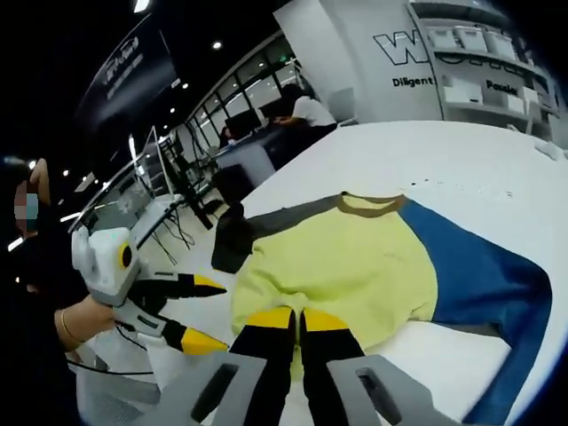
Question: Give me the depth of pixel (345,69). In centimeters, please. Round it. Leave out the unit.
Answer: 159

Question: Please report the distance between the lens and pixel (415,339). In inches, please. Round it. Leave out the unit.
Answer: 5

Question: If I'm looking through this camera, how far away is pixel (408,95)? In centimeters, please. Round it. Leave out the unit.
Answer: 157

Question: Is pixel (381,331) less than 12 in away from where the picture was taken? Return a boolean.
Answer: true

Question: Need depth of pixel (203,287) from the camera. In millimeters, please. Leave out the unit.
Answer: 212

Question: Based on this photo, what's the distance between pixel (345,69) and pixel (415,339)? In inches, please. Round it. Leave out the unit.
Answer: 96

